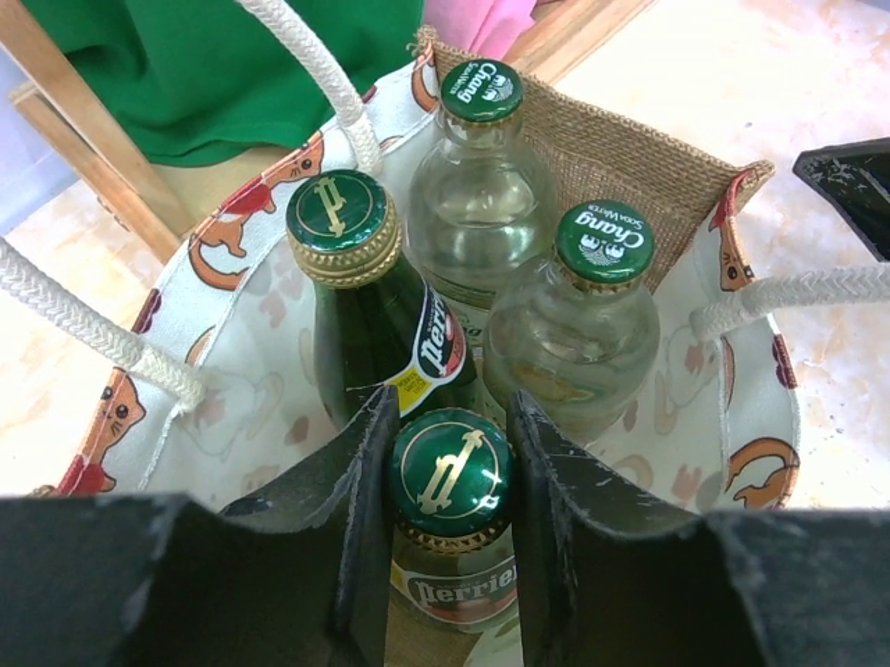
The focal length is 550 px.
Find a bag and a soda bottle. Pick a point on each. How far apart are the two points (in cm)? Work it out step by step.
Bag: pixel (212, 406), depth ≈ 18.9 cm
Soda bottle: pixel (573, 332), depth ≈ 17.2 cm
Difference across the image ≈ 12.5 cm
Depth difference = 18.9 - 17.2 = 1.7 cm
Straight-line distance = √(difference across the image² + depth difference²) = √(12.5² + 1.7²) = 12.6 cm
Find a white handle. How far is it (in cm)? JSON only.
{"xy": [860, 284], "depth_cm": 13.4}
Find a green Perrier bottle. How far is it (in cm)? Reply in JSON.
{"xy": [384, 330], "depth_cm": 16.5}
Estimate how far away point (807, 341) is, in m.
0.307
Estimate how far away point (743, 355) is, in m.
0.167
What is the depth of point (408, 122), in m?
0.217
